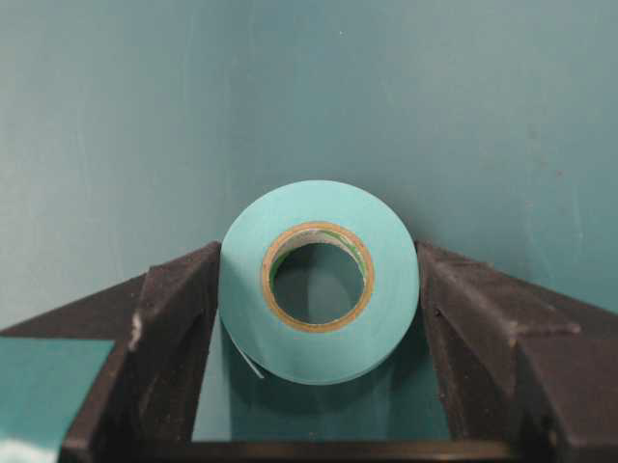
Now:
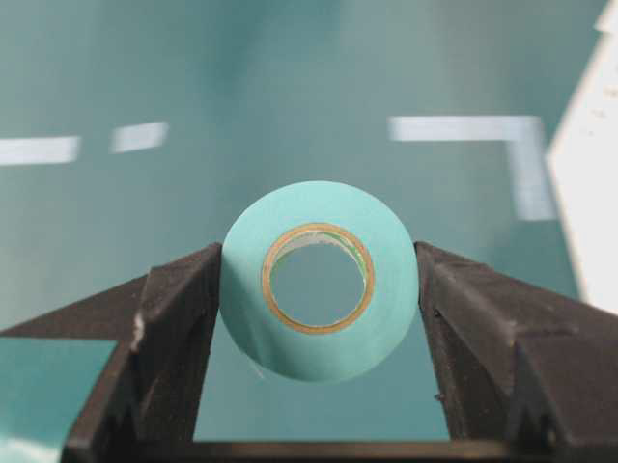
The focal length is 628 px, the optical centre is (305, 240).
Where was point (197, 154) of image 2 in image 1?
out of view
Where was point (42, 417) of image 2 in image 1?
on the gripper
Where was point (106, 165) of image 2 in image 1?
out of view
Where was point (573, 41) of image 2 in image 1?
out of view
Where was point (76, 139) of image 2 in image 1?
out of view
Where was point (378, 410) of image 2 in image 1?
hidden
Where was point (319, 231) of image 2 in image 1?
moved
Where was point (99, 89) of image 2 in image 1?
out of view
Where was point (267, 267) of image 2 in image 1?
moved
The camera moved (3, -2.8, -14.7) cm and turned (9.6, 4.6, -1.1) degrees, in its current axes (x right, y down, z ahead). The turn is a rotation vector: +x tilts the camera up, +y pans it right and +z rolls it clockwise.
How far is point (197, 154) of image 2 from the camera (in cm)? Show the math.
Match in image 1: out of view, so can't triangulate
Depth by eye ≈ 37.5 cm
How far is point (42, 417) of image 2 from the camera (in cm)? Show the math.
Match in image 1: it moves with the camera, so can't triangulate
Depth by eye ≈ 7.8 cm
